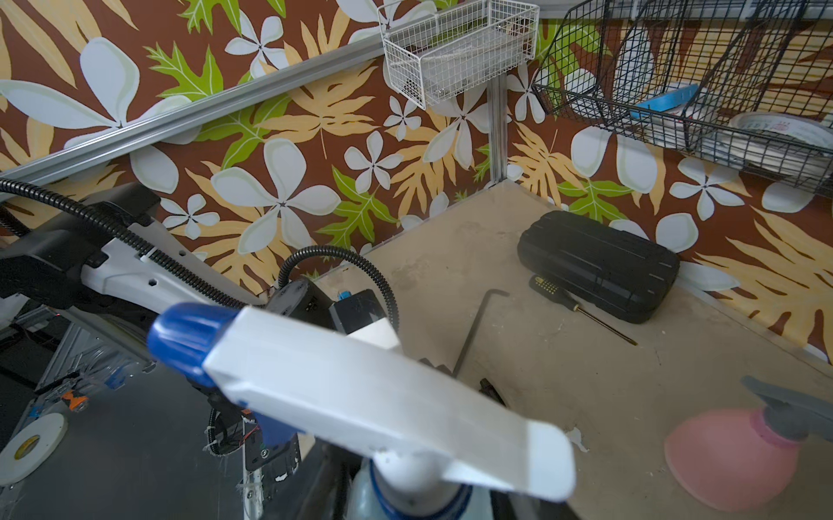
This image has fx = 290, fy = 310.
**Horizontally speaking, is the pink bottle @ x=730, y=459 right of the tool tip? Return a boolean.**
true

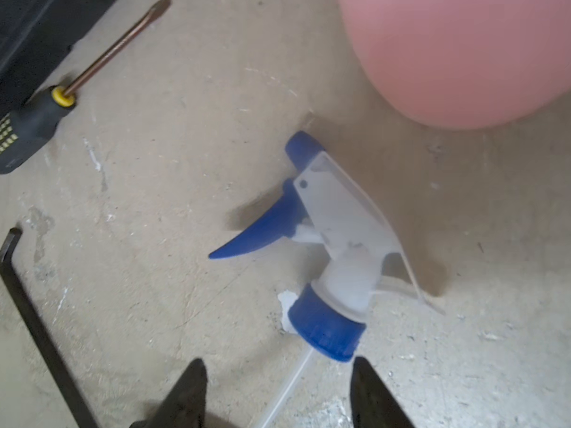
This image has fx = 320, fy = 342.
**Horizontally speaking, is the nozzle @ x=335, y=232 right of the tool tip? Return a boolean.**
true

